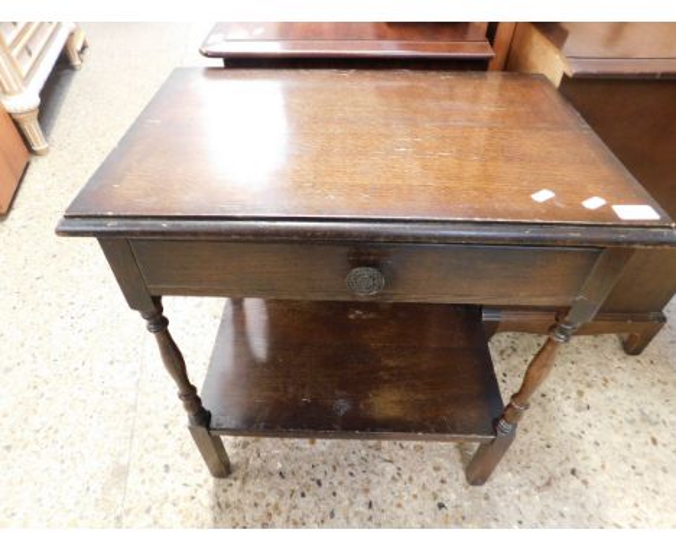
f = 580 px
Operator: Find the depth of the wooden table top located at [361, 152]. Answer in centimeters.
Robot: Looks like 76.4 cm.
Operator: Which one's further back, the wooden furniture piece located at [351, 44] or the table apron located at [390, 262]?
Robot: The wooden furniture piece is deeper.
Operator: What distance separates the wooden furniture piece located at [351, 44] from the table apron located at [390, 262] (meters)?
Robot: Looks like 0.500 m.
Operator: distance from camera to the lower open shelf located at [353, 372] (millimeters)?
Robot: Around 1030 mm.
